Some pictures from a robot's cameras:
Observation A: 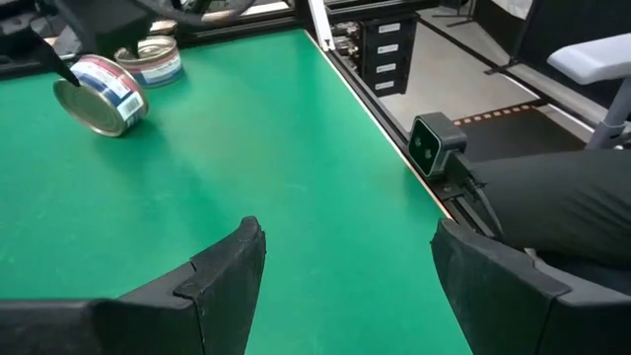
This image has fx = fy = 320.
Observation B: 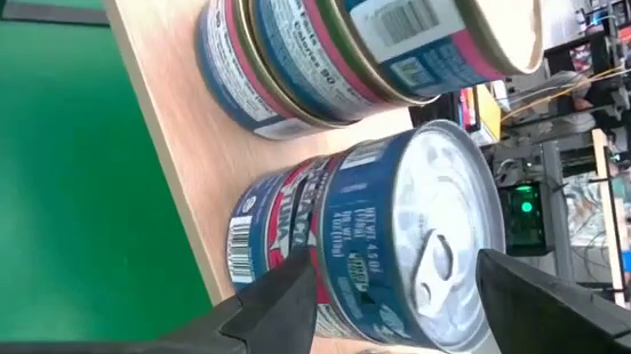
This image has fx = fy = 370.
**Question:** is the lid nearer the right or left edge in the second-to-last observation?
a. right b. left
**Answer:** b. left

